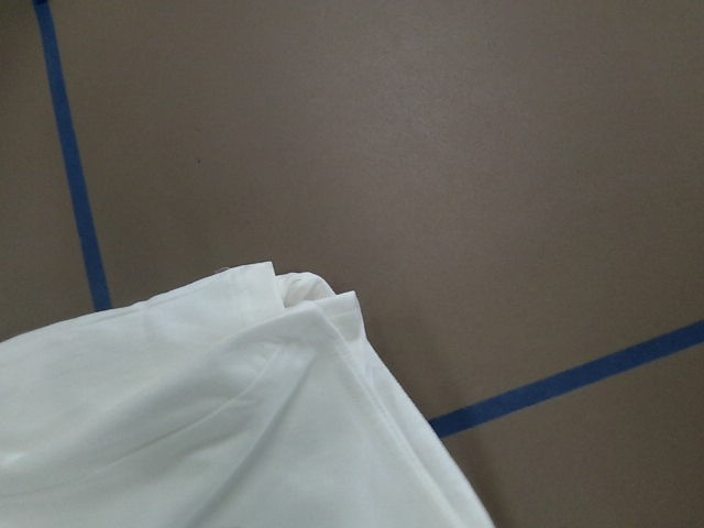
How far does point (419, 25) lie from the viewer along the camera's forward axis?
0.316m

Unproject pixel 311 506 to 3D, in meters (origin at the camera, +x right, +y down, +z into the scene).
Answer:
(-0.020, 0.118, 0.247)

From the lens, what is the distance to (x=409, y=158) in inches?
11.53

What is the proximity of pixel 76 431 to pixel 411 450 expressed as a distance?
175mm

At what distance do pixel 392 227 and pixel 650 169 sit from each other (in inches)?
5.71

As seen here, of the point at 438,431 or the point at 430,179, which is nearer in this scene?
the point at 438,431

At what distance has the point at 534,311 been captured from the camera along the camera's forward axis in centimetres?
26.4

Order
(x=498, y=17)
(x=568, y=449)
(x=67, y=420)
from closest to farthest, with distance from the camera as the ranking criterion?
(x=568, y=449) → (x=67, y=420) → (x=498, y=17)

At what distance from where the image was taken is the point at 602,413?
248mm

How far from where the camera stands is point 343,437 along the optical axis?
0.255 meters

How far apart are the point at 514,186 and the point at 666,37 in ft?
0.433

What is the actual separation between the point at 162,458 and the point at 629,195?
284mm

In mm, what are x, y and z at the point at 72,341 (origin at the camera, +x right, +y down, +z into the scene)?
(-151, 43, 273)

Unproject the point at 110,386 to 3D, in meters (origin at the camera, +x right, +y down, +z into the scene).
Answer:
(-0.129, 0.066, 0.271)

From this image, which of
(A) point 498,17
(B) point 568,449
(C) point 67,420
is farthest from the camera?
(A) point 498,17

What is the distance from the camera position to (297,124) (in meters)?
0.305

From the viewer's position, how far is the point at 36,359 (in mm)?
273

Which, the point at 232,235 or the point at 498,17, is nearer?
the point at 232,235

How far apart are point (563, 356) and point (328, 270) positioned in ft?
0.425

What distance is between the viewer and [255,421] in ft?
0.851

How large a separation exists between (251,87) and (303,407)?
19.4 centimetres

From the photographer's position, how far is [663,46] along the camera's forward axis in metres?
0.298

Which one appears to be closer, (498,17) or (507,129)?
(507,129)
